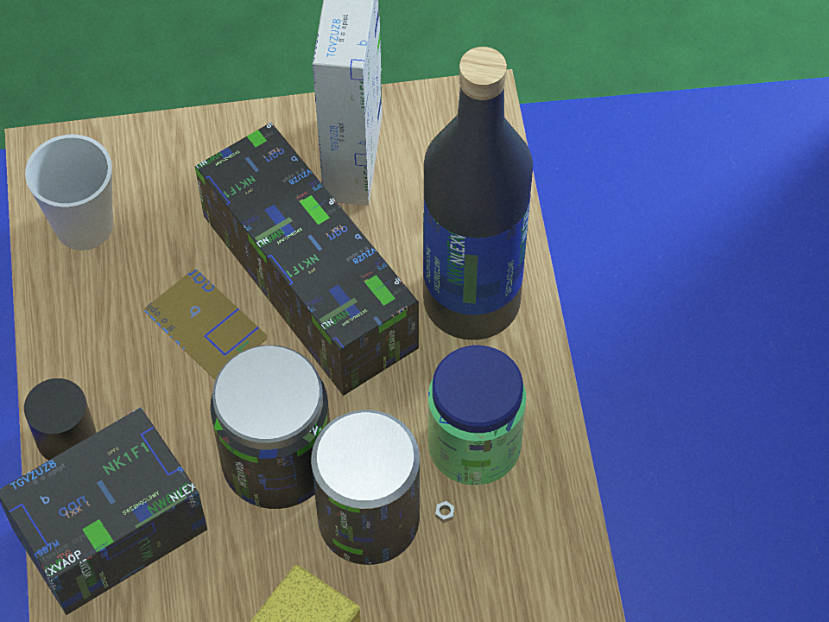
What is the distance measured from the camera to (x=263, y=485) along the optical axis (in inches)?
55.22

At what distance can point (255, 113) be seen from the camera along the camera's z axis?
1617 mm

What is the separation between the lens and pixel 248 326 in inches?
59.81

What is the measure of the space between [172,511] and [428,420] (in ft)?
0.637

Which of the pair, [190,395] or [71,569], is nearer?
[71,569]

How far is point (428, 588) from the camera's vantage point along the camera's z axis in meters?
1.415

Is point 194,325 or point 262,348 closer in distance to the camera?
point 262,348

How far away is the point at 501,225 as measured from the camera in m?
1.375

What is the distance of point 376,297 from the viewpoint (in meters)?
1.447

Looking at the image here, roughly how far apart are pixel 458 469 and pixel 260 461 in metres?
0.152

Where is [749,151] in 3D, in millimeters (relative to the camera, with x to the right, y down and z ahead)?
(271, -129, 1599)

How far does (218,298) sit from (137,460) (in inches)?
7.37

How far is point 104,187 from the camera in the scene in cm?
148.7

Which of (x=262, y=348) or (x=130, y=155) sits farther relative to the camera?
(x=130, y=155)

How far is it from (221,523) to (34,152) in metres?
0.319

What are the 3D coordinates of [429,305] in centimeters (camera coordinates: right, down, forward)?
(1.2, -0.4, 150.6)

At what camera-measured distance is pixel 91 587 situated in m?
1.394
